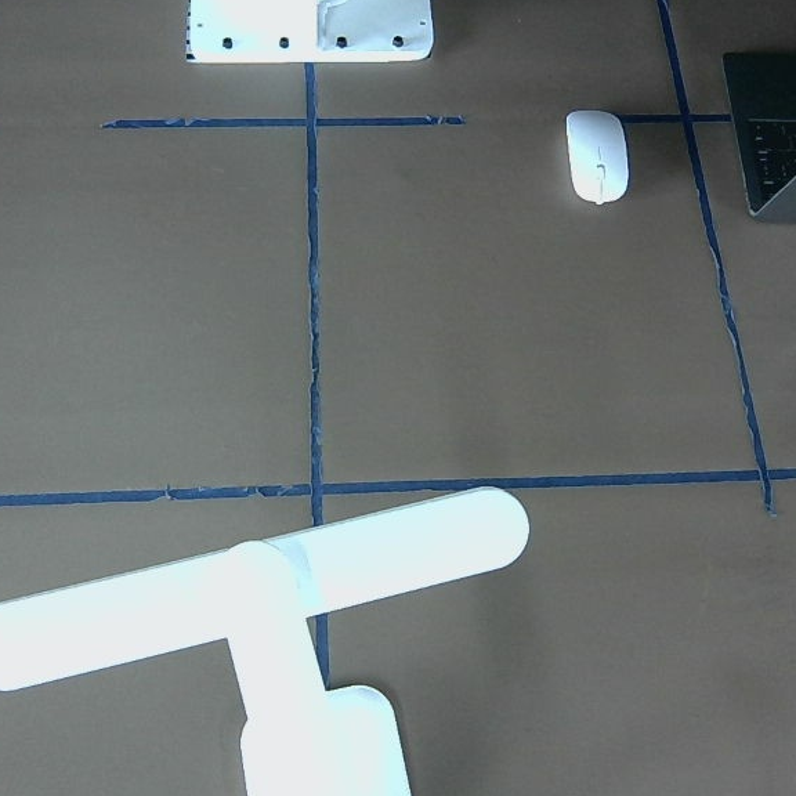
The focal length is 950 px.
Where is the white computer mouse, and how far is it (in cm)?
(596, 140), 97.5 cm
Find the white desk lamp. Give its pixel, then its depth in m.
(325, 774), 0.420 m
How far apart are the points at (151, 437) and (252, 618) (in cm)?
42.9
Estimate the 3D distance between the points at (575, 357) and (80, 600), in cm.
56.7
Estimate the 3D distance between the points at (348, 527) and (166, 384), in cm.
44.5
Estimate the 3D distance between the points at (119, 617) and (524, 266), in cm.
59.3
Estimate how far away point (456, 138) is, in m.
1.000
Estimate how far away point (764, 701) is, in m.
0.778
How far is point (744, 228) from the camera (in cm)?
96.8
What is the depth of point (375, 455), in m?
0.850
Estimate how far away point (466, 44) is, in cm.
105.5
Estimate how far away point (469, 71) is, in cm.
103.5
